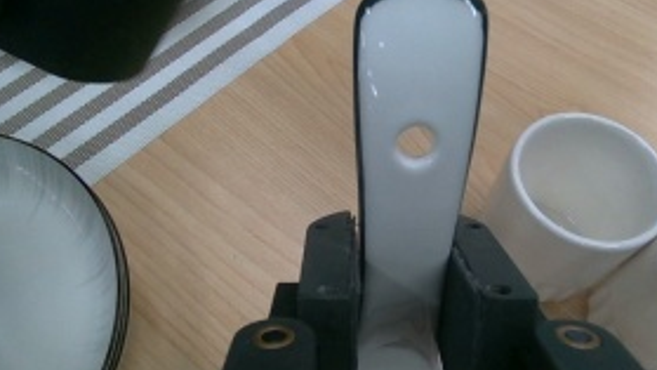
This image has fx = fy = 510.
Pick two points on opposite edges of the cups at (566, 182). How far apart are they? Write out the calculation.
Real size ≈ 6.2 cm
Edges: (528, 129), (623, 260)
Size in the image = √((623 − 528)² + (260 − 129)²) = 162 px
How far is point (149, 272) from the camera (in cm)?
24.5
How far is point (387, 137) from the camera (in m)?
0.083
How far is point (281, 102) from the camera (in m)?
0.293
